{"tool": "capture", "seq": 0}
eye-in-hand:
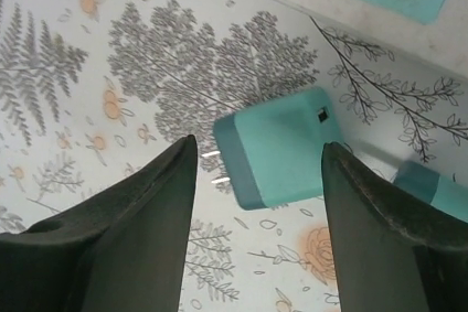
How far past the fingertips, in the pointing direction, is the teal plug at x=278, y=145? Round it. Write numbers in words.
one centimetre

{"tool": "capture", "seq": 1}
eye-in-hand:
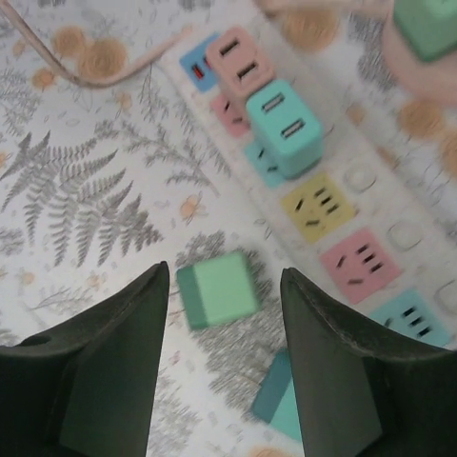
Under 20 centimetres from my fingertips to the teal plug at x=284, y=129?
yes

